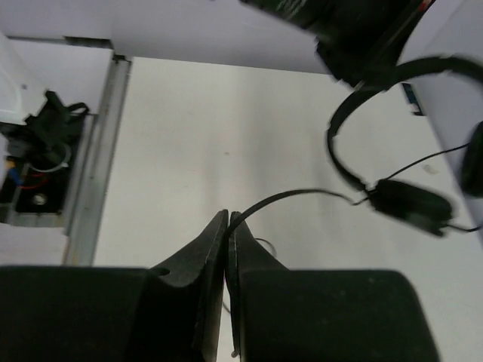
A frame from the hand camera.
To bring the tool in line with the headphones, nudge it right.
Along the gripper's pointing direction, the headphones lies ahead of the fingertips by 6.5 cm.
